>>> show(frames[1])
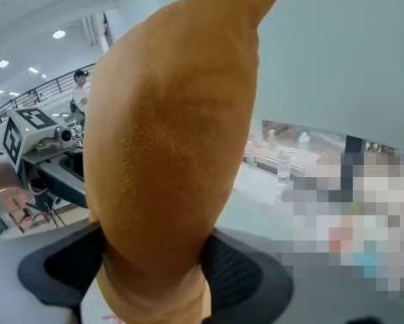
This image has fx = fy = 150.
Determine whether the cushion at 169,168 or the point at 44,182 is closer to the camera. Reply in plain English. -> Looks like the cushion at 169,168.
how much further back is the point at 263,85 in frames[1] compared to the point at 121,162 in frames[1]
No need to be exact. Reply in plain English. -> The point at 263,85 in frames[1] sits 78 cm further back.
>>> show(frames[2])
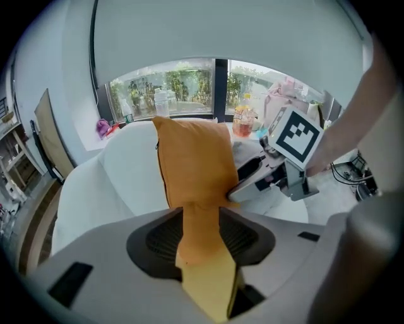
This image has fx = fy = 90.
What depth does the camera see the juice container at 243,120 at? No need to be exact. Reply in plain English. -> 42 cm, roughly.
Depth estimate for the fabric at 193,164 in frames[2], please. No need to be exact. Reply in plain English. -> That's 17 cm.
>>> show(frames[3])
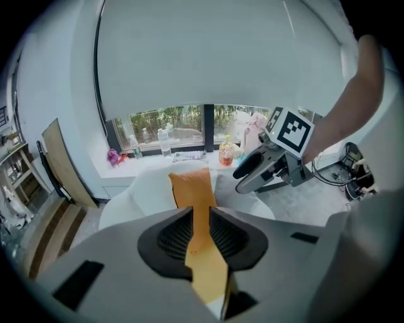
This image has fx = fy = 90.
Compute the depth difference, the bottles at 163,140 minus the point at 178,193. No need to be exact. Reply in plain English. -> Roughly 33 cm.
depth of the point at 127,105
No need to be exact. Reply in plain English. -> That's 56 cm.
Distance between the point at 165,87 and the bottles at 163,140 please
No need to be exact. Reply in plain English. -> Estimated: 38 cm.
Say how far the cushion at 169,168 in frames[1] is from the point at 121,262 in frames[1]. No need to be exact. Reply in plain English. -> Looks like 6 cm.
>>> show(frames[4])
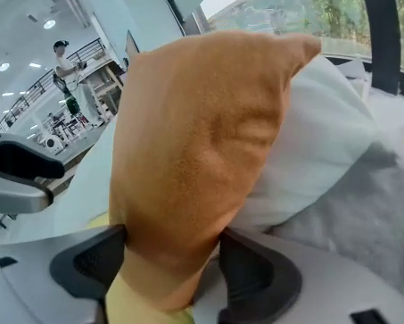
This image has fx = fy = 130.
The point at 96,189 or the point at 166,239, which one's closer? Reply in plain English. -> The point at 166,239 is in front.
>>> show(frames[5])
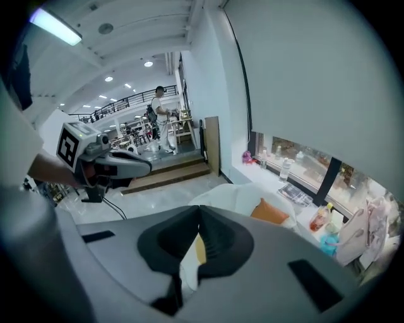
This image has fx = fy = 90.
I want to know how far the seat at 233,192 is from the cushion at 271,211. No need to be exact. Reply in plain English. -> Around 33 cm.
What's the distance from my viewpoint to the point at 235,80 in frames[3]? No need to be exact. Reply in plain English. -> Roughly 51 cm.
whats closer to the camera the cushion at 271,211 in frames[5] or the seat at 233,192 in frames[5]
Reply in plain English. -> The closer one is the cushion.
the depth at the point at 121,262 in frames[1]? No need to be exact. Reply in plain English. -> 7 cm from the camera.
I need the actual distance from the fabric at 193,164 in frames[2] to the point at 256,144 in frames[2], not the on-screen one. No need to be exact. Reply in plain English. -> They're about 29 cm apart.
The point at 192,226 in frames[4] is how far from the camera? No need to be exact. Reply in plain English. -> Depth: 7 cm.
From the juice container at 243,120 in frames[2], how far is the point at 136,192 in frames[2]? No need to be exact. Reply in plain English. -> Approximately 52 cm.
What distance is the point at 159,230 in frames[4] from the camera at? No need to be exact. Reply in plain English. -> Its depth is about 7 cm.
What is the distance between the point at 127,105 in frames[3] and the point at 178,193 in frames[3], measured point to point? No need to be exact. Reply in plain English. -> It's about 77 cm.
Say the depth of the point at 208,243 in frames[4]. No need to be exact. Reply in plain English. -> Roughly 8 cm from the viewpoint.
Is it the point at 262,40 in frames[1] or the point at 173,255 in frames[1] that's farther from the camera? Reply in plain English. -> That would be the point at 262,40 in frames[1].
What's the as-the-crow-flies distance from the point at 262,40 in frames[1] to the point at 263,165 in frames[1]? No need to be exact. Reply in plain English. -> 81 cm or so.
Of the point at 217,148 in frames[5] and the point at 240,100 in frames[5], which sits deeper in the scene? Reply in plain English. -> That's the point at 217,148 in frames[5].
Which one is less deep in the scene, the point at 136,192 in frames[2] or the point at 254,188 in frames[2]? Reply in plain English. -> That's the point at 254,188 in frames[2].
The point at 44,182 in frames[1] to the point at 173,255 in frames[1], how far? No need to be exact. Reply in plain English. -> About 19 cm.
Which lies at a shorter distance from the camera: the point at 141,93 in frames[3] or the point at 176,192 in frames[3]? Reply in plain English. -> The point at 176,192 in frames[3] is closest.
